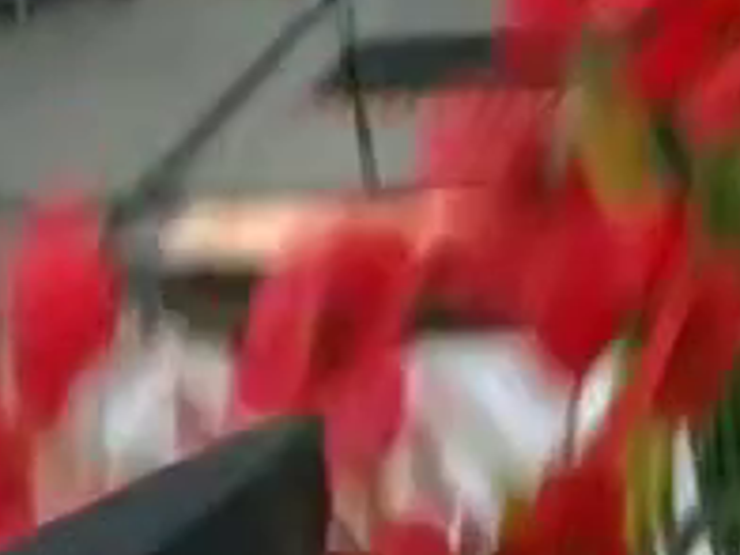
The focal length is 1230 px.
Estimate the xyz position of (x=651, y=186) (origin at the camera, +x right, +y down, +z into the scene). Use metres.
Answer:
(0.041, -0.013, 0.178)

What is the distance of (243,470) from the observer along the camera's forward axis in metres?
0.095

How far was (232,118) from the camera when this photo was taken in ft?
10.214

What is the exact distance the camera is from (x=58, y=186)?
2992mm

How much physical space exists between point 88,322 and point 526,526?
0.237 ft

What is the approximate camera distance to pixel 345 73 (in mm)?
3211

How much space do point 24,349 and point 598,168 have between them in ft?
0.288

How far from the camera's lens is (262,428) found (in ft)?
0.345

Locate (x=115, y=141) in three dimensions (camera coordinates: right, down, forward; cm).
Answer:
(-58.5, -32.5, 313.2)

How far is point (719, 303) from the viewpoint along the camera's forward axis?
0.178 metres

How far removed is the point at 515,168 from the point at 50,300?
72 millimetres

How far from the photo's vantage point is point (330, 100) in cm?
311.4

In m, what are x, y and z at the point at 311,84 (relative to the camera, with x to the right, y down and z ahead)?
(-0.133, -0.486, 3.205)

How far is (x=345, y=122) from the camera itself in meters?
2.981

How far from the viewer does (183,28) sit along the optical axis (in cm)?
372.2
